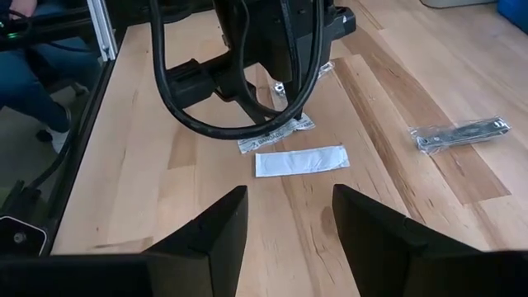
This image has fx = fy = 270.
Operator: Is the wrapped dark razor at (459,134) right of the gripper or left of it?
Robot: Right
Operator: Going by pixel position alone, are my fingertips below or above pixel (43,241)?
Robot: Above
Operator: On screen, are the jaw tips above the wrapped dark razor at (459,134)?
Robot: No
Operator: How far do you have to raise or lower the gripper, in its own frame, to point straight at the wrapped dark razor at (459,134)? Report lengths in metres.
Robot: Down: 0.021 metres
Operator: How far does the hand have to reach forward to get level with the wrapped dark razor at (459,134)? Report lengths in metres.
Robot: Around 0.147 metres
